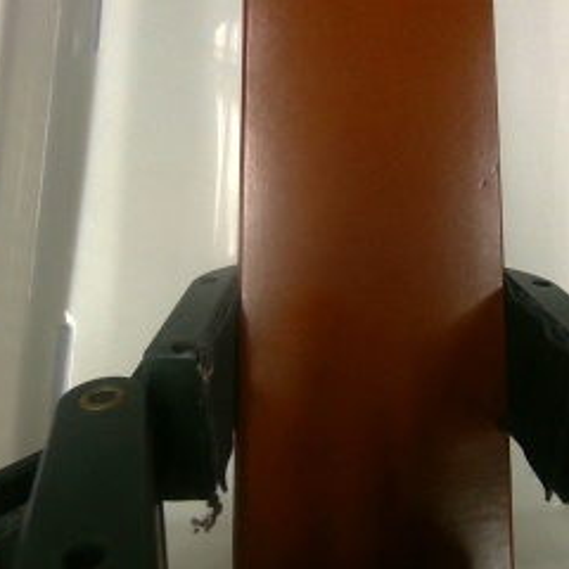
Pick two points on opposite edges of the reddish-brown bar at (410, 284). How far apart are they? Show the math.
Real size ≈ 4.1 cm
Edges: (243, 284), (501, 284)
Size in the image = 501 − 243 = 258 px
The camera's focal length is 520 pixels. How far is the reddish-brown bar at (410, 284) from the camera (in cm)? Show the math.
Distance from the camera = focal length × real size / size in the image = 520 × 4.1 / 258 = 8.3 cm
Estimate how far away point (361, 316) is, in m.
0.081
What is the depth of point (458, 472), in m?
0.078
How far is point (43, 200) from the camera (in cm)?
14.4
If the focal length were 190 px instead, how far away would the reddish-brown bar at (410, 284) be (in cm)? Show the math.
Distance from the camera = focal length × real size / size in the image = 190 × 4.1 / 258 = 3.0 cm
